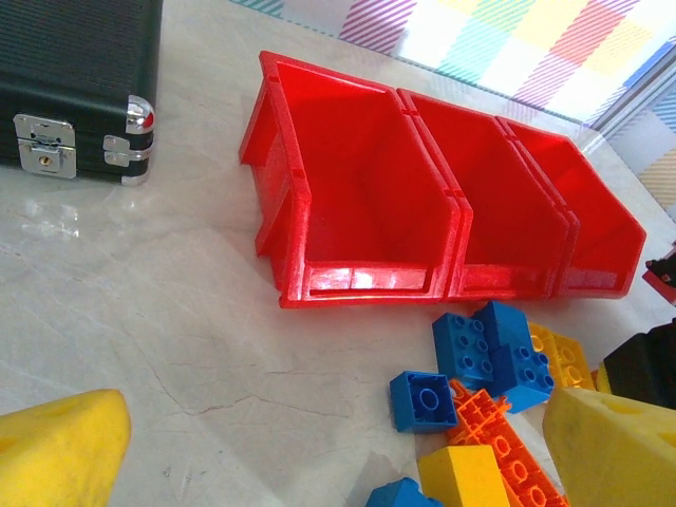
Which should be considered farther from the gripper's fingertips, the blue lego at [424, 409] or the small blue brick at [524, 380]? The small blue brick.
Sideways direction to move the gripper away from the yellow cube at [461, 475]? Left.
Picture-wise, does getting the yellow cube at [461, 475] to the small blue brick at [524, 380] require moving it down or up? Up.
